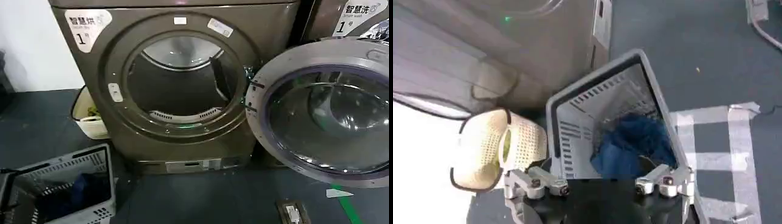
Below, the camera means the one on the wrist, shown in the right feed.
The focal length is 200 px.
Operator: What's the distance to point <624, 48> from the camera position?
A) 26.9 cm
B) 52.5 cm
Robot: B
